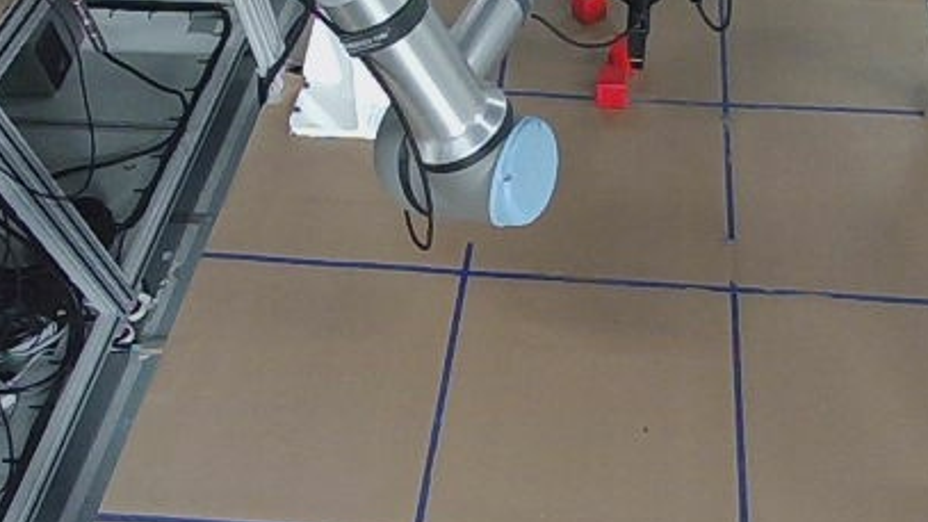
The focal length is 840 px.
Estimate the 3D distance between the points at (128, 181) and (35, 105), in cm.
47.7
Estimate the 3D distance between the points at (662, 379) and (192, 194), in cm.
181.6
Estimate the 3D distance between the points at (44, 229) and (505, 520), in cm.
139.2
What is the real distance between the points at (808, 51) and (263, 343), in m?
1.080
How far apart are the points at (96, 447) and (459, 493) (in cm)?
138.7
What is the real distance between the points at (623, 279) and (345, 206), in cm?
45.9
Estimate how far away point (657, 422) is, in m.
1.111
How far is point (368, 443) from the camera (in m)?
1.094
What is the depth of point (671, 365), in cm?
116.1
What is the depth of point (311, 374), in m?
1.155
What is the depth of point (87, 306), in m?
2.057
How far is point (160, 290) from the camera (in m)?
2.269
